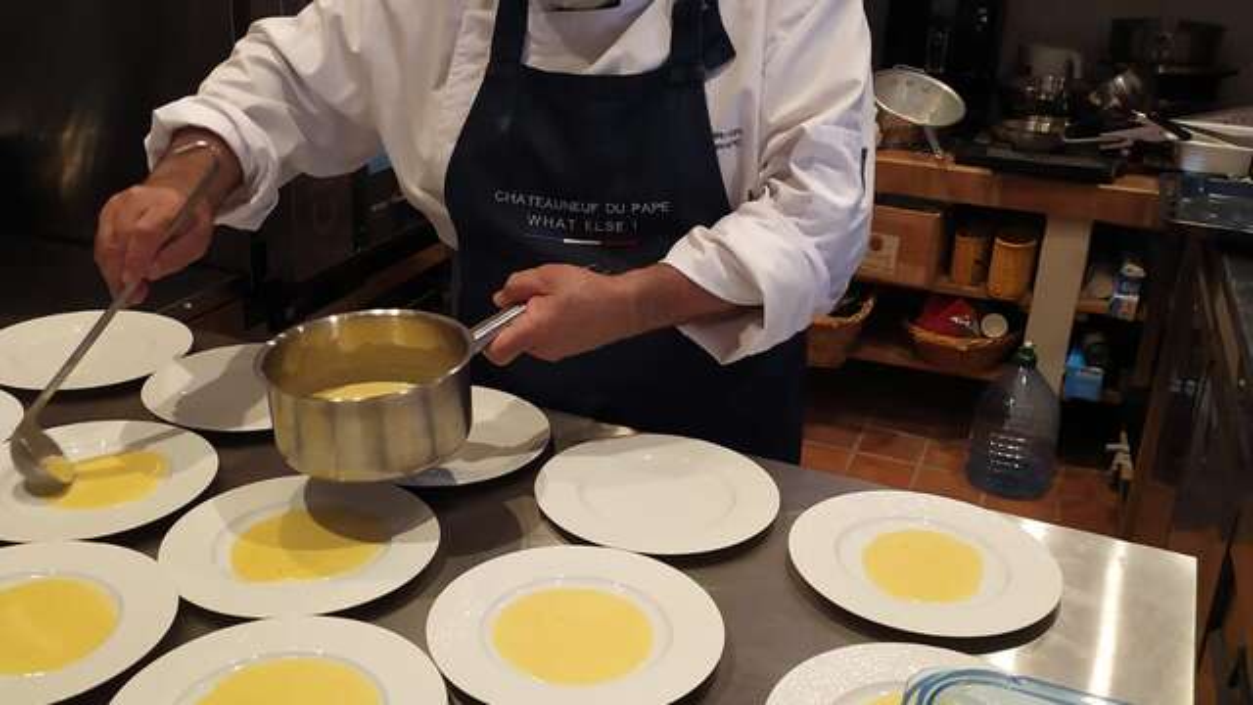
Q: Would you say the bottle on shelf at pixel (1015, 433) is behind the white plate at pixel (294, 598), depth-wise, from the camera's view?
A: yes
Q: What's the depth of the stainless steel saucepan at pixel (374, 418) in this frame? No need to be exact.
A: approx. 1.8 m
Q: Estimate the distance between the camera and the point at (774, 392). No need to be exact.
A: approx. 2.2 m
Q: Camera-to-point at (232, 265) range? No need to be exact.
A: approx. 2.7 m
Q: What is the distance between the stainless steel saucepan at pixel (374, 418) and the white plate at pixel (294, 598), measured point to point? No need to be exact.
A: approx. 0.2 m
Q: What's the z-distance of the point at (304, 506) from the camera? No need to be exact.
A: approx. 1.9 m
